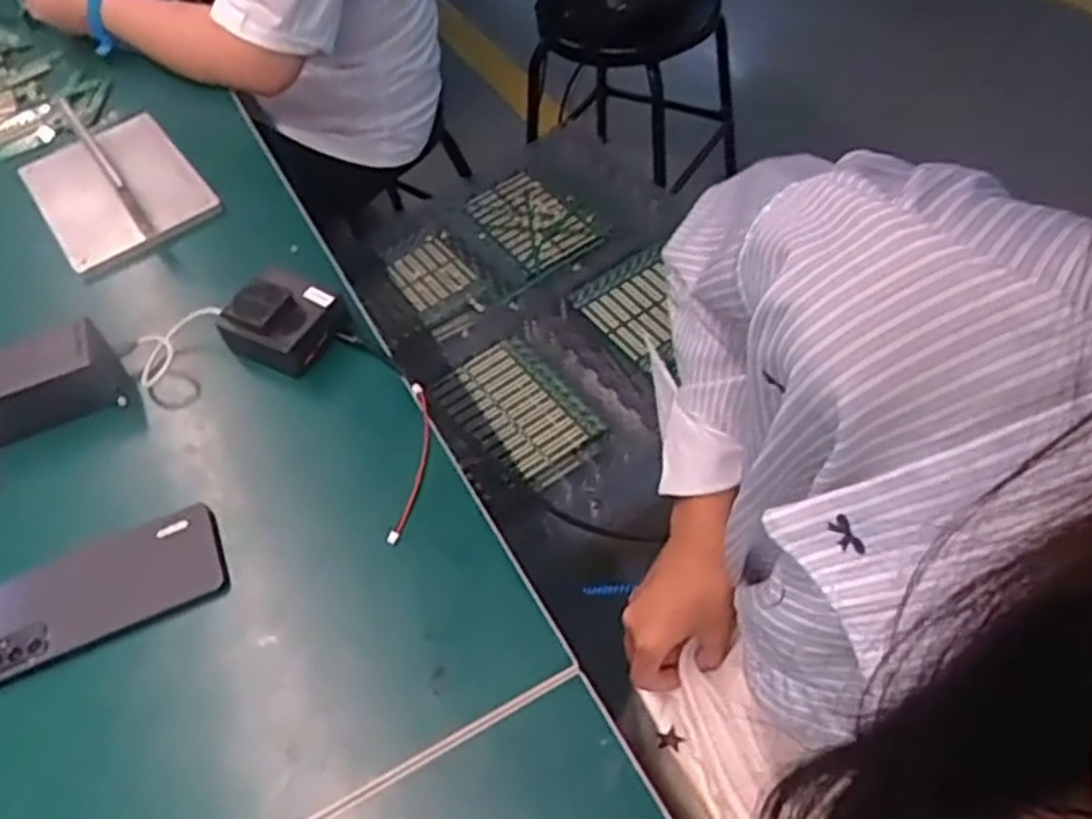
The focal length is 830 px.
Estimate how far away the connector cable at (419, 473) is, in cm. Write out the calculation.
Edges: (420, 383), (395, 545)
Actual span ≈ 11.5 cm
Apparent span = √((420 − 395)² + (545 − 383)²) = 164 px
Depth = focal length × actual span ÷ apparent span = 830 × 11.5 ÷ 164 = 58.2 cm
